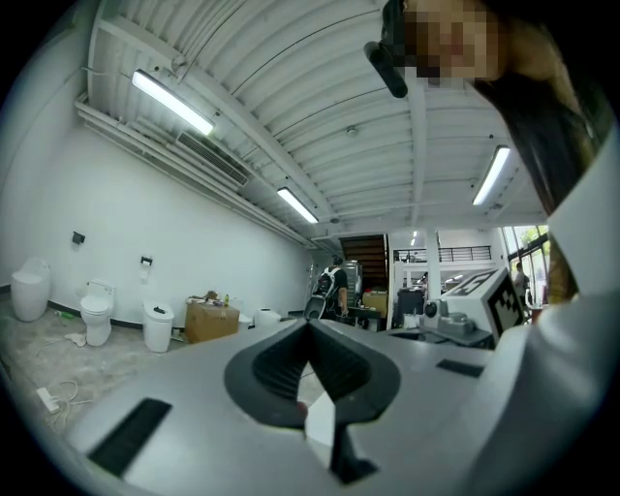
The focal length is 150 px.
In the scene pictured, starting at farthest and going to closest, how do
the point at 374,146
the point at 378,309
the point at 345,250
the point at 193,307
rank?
the point at 345,250 → the point at 378,309 → the point at 193,307 → the point at 374,146

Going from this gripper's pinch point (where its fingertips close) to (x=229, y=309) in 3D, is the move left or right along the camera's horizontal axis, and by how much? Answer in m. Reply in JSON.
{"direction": "left", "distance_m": 1.168}

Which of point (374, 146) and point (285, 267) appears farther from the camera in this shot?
point (285, 267)

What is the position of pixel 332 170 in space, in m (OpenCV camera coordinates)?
(0.369, -1.151, 2.005)

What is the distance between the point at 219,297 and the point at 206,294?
0.253 metres

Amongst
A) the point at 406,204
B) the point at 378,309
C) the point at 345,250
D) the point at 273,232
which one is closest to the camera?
the point at 406,204

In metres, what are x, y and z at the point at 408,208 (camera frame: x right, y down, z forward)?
(2.011, -0.794, 2.541)

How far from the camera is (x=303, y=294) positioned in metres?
4.726

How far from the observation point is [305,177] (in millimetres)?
2130

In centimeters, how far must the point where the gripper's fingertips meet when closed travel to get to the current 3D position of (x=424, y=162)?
212.1

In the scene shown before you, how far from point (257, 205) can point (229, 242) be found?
3.586 ft

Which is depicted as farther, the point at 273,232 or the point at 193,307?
the point at 273,232

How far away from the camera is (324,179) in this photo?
86.84 inches

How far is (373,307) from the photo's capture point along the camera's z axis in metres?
2.756

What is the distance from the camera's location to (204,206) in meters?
2.256

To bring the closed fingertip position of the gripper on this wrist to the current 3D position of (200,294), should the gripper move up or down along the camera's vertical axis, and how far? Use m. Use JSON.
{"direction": "down", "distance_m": 0.730}

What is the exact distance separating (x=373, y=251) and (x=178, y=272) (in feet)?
14.640

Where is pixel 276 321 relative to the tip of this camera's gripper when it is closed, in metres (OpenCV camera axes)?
(-0.652, 1.449, 2.681)

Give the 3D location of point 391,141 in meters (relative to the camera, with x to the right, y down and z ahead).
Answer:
(0.989, -1.257, 1.357)

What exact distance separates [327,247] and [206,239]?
3447mm

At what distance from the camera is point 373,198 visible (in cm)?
243.9

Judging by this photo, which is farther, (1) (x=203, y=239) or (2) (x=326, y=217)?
(2) (x=326, y=217)

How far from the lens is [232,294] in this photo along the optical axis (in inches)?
103.59

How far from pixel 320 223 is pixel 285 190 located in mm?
1803

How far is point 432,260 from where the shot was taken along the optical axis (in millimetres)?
2419

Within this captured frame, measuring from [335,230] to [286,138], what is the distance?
2.546 meters

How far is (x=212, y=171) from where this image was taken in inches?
71.57
